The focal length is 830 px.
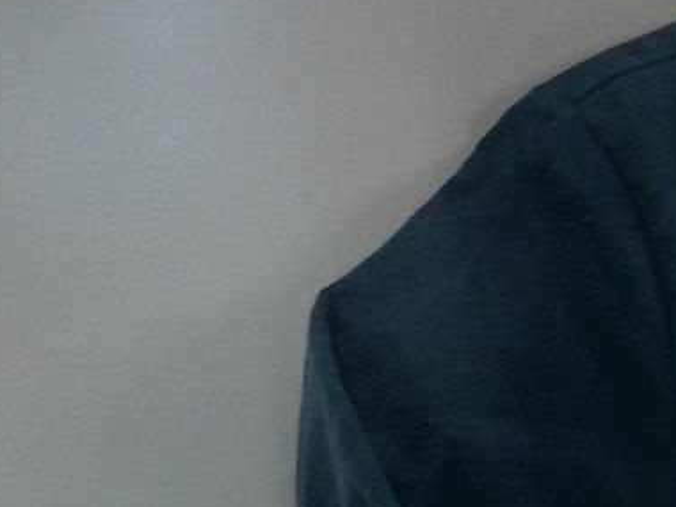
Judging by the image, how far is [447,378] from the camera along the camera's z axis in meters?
0.22

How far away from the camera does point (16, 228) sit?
0.23 metres

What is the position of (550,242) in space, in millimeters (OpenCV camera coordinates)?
(61, -3, 238)

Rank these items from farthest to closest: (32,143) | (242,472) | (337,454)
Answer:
1. (32,143)
2. (242,472)
3. (337,454)

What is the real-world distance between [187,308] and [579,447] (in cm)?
11.0

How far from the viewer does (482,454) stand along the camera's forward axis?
0.20 metres

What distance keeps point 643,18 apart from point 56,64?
182 mm

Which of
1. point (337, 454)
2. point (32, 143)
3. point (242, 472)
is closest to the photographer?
point (337, 454)

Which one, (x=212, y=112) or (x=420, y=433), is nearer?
(x=420, y=433)

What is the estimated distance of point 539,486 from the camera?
0.20m

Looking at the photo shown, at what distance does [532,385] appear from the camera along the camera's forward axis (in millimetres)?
222

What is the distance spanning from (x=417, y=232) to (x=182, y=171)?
7.0 centimetres

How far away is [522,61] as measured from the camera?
258 mm

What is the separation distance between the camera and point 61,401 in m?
0.21

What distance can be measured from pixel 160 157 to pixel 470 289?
0.10m

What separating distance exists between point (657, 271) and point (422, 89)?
8.7cm

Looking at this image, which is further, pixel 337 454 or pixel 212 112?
pixel 212 112

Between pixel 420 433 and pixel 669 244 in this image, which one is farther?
pixel 669 244

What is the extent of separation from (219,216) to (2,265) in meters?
0.06

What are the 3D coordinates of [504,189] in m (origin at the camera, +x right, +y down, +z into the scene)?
(0.049, -0.019, 0.245)

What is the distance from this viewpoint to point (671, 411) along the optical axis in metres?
0.23

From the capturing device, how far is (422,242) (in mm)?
236

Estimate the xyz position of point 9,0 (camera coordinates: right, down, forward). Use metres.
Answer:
(-0.101, -0.077, 0.257)
